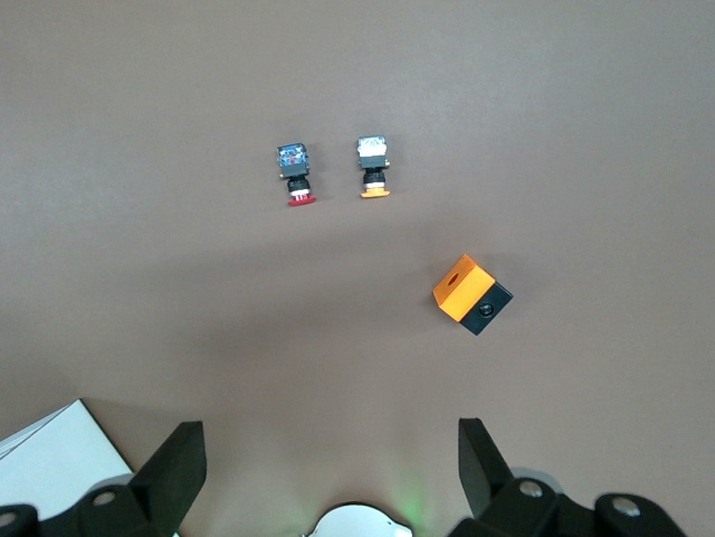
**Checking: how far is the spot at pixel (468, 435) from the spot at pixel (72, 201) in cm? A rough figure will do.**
67

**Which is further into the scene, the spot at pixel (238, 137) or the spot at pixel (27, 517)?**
spot at pixel (238, 137)

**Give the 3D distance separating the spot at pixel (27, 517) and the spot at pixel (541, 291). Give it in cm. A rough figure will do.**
62

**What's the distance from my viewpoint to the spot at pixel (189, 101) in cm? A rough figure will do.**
58

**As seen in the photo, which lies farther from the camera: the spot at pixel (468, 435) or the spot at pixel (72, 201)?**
spot at pixel (72, 201)

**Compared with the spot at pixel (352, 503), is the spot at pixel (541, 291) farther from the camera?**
No.

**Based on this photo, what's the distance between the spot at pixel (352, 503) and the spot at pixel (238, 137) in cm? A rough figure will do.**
61

